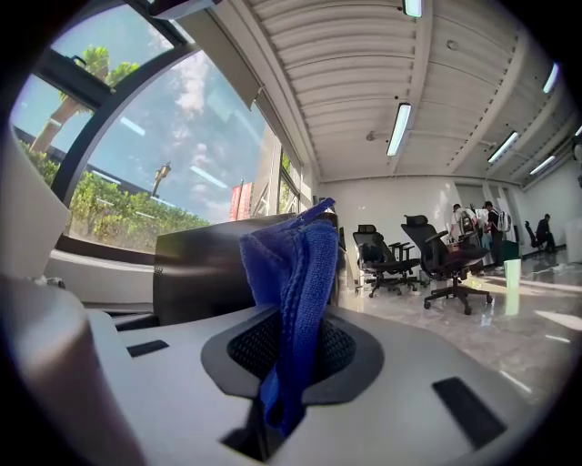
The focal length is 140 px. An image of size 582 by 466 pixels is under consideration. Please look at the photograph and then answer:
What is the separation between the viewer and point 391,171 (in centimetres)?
301.7

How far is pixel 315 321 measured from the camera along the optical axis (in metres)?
0.080

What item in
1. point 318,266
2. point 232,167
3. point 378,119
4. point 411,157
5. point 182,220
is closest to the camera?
point 318,266

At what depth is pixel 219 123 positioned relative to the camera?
1.008 m

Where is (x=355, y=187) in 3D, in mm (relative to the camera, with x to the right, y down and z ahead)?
(1619, -1273, 3412)

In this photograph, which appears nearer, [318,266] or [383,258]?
[318,266]

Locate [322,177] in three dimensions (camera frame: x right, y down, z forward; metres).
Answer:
(0.776, -1.610, 3.650)

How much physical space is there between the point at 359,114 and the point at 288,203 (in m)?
2.128

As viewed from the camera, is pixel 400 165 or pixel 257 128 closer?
pixel 257 128

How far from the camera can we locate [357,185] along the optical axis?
3398 mm

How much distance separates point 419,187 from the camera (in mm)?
2833

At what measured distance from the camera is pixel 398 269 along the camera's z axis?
69.84 inches

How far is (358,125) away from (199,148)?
2.680 m

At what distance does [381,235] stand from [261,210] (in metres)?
2.212

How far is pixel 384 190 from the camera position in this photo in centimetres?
314.5

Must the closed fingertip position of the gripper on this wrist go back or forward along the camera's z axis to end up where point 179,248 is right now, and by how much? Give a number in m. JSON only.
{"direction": "forward", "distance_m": 0.059}

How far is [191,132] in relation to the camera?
0.760 metres

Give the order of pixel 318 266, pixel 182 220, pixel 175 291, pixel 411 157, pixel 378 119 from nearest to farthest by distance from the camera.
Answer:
1. pixel 318 266
2. pixel 175 291
3. pixel 182 220
4. pixel 378 119
5. pixel 411 157

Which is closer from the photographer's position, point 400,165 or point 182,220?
point 182,220

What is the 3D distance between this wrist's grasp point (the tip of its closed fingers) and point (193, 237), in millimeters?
149

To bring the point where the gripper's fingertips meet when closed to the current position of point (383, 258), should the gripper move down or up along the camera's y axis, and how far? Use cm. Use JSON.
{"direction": "down", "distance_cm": 35.4}

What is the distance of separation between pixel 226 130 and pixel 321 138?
6.781 ft

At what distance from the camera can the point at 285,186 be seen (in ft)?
7.752

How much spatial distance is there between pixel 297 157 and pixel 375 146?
1751mm

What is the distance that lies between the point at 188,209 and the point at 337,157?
10.592ft

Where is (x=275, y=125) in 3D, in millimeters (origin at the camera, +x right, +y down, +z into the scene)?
(-271, -1591, 1686)

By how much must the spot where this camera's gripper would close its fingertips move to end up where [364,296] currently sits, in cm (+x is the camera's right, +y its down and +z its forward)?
(96.1, 79.4, 157.7)
